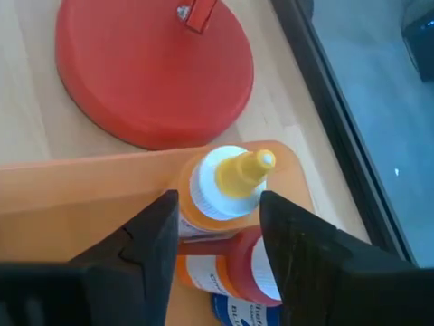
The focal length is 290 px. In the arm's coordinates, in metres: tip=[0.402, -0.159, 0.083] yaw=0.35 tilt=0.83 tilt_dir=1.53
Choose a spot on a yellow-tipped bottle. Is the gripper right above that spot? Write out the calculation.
Yellow-tipped bottle: at (220, 191)
Spot straight below the gripper: (220, 212)
Gap right in the image ~ -0.002 m
Gap up in the image ~ 0.007 m
Image right, in the arm's axes = (cos(yaw), sin(yaw)) = (cos(0.35), sin(0.35)) = (0.939, 0.343)
Image up, in the arm's axes = (-sin(yaw), cos(yaw)) = (-0.343, 0.939)
Move = gap right * image right + gap up * image up = -0.002 * (0.939, 0.343) + 0.007 * (-0.343, 0.939) = (-0.004, 0.006) m
Target = tip + move = (0.402, -0.159) + (-0.004, 0.006) = (0.398, -0.153) m
Distance to move = sqrt((-0.004)**2 + 0.006**2) = 0.007 m
Lined up (within 0.02 m)? 0.007 < 0.02, so yes
